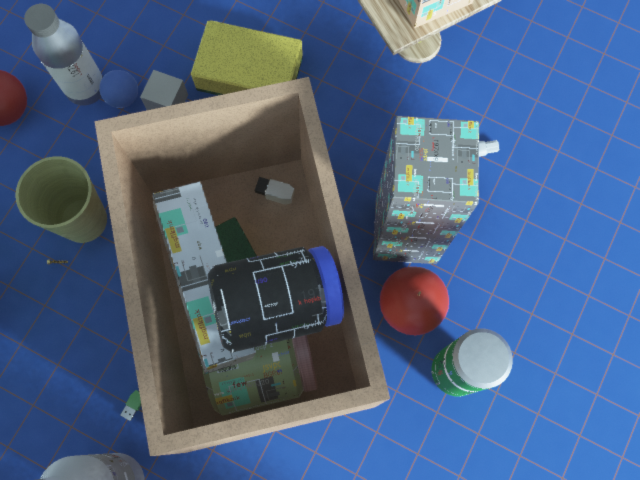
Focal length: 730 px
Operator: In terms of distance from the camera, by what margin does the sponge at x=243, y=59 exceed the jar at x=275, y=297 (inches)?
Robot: Approx. 9.1 inches
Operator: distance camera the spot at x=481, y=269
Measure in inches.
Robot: Approx. 31.8 inches
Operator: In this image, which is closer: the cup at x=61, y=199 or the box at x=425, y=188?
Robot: The box
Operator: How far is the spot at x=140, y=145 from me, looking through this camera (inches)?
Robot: Approx. 27.7 inches
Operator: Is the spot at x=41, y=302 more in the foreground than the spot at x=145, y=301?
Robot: No
